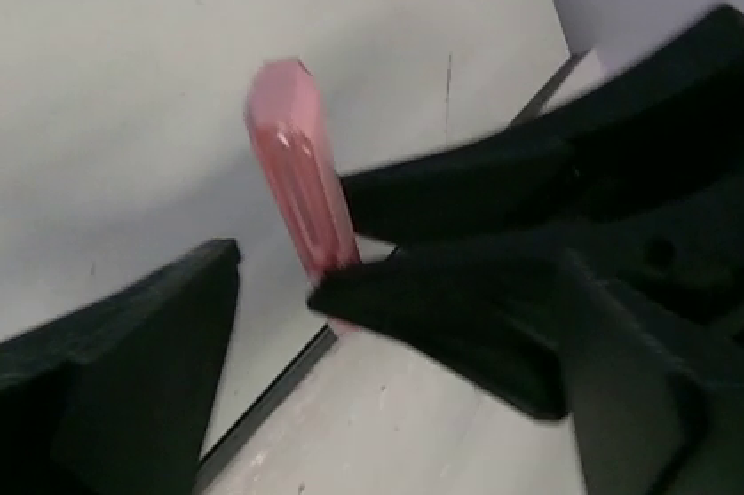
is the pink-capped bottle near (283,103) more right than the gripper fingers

no

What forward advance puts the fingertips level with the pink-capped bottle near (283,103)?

approximately 0.017 metres

